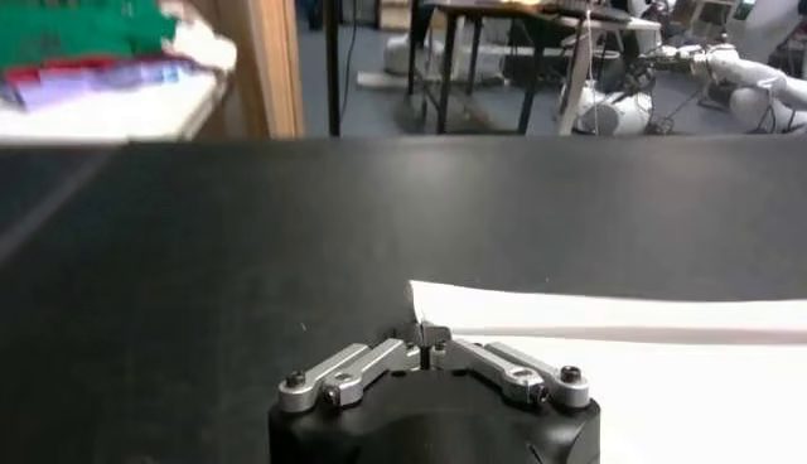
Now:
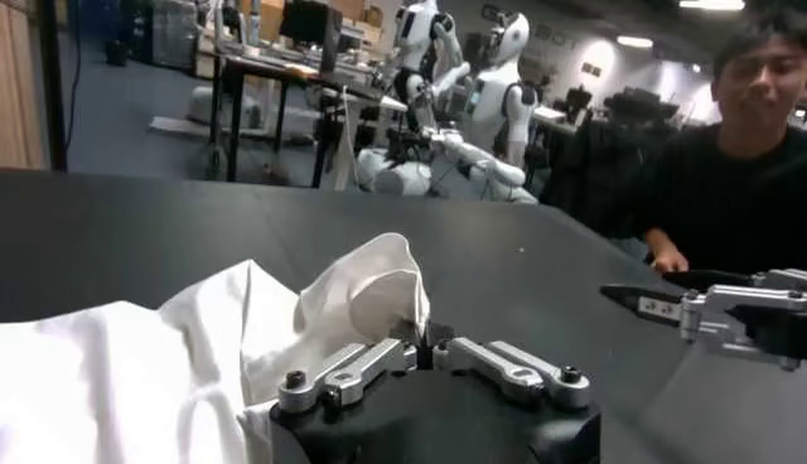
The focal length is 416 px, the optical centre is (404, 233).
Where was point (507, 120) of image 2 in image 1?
[803, 20]
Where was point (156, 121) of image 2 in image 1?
[360, 78]
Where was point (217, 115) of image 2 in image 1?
[415, 64]
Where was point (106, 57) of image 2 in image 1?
[309, 23]
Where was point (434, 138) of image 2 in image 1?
[697, 58]
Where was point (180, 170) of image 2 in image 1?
[391, 123]
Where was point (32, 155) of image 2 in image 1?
[298, 120]
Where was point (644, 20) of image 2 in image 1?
out of view
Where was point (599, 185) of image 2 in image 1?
out of view
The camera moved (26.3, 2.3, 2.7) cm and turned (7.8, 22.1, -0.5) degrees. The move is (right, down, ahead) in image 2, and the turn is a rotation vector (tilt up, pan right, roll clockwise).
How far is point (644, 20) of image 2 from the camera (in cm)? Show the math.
In image 1: out of view, so can't triangulate
Depth by eye: about 579.2 cm
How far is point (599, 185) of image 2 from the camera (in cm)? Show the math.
In image 1: out of view, so can't triangulate
Depth by eye: about 216.2 cm
